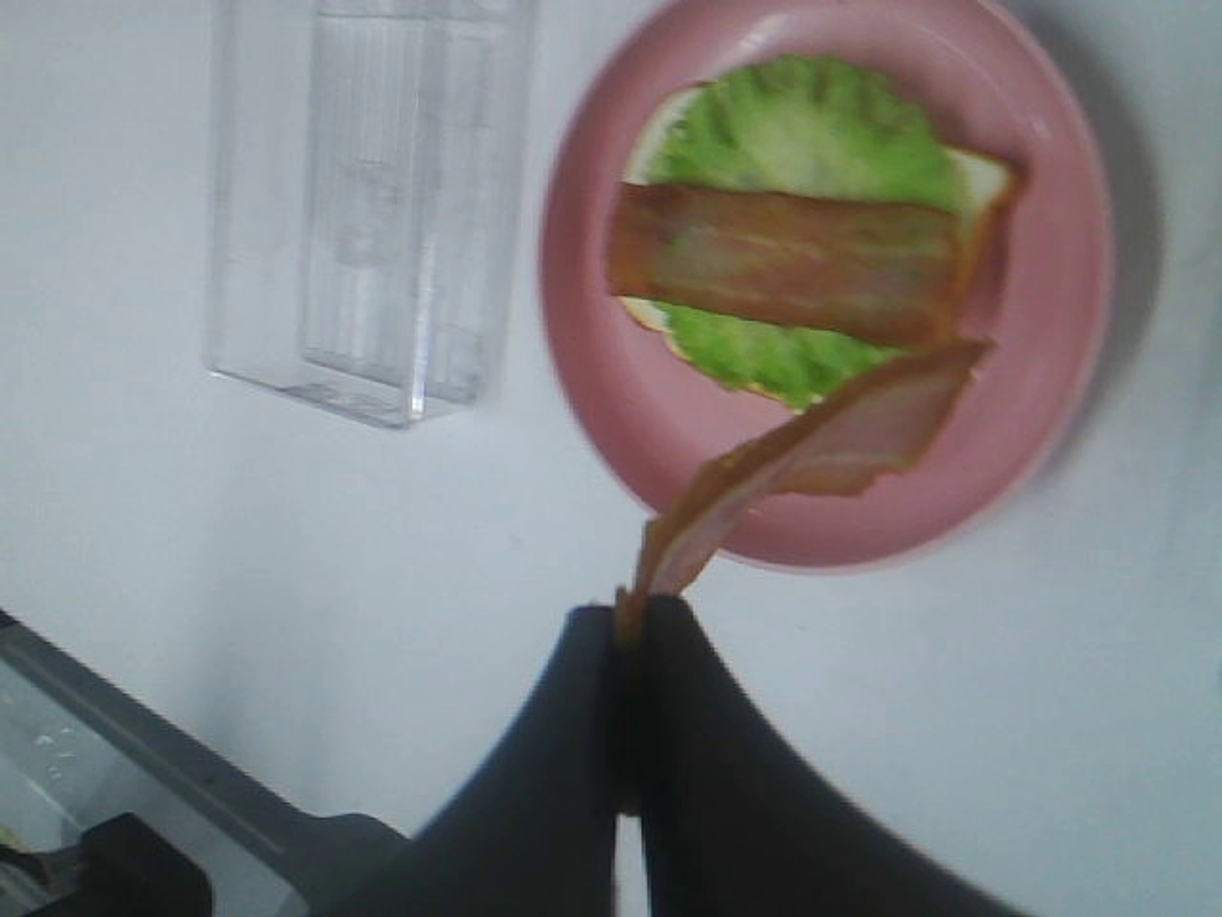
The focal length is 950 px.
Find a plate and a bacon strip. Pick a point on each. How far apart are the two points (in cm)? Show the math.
Plate: pixel (961, 58), depth ≈ 31.1 cm
Bacon strip: pixel (867, 272), depth ≈ 31.1 cm
Offset across the image ≈ 7.5 cm
Depth offset = 31.1 - 31.1 = 0.0 cm
Total distance = √(offset across the image² + depth offset²) = √(7.5² + 0.0²) = 7.5 cm
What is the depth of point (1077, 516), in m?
0.315
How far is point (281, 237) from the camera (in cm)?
50.2
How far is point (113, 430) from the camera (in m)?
0.604
